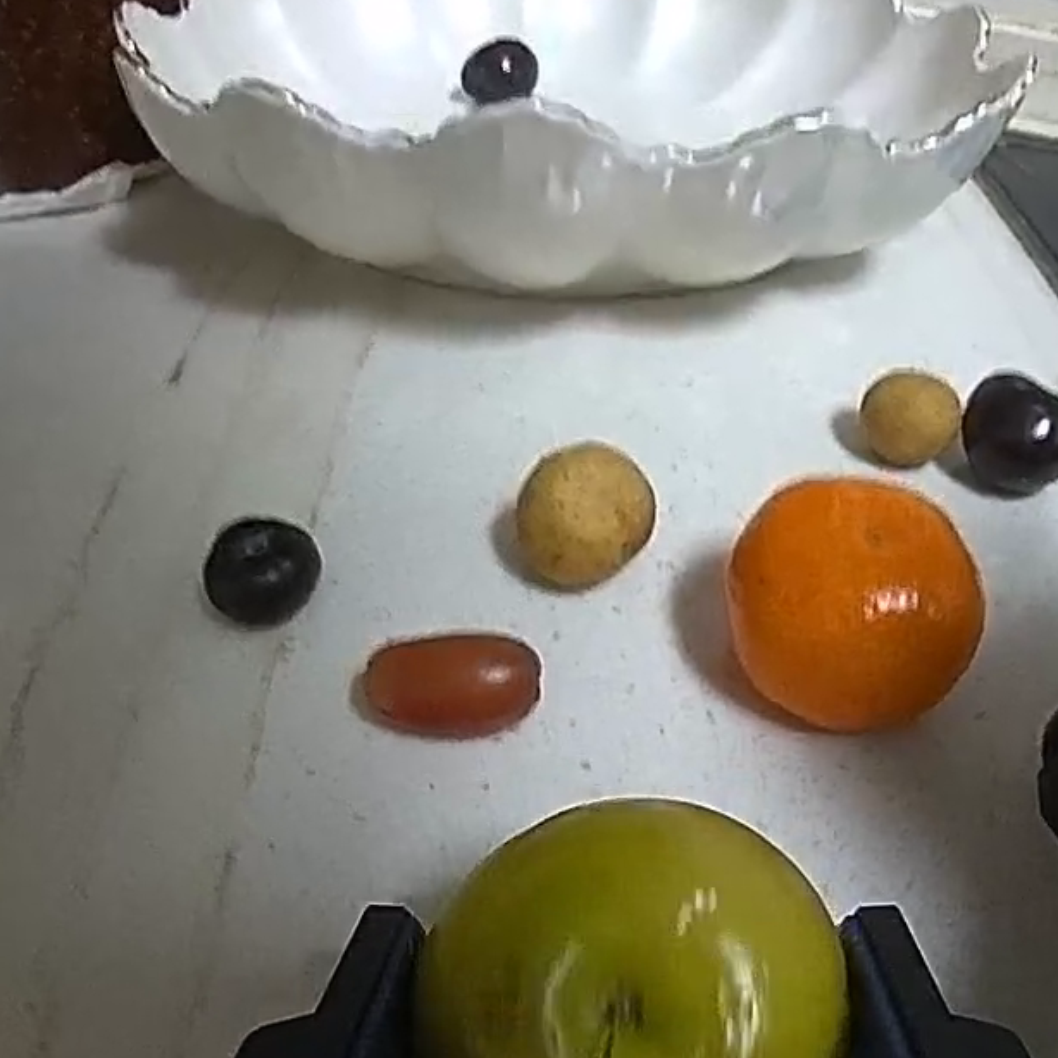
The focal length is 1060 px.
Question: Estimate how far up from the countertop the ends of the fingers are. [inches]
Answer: 0.9

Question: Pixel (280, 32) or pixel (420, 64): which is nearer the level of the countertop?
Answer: pixel (420, 64)

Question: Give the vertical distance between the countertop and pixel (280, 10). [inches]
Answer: 2.0

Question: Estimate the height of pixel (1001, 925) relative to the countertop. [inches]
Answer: 0.0

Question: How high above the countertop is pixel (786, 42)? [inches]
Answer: 1.3

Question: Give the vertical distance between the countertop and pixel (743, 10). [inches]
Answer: 1.6

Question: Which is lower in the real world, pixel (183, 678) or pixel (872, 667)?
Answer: pixel (183, 678)

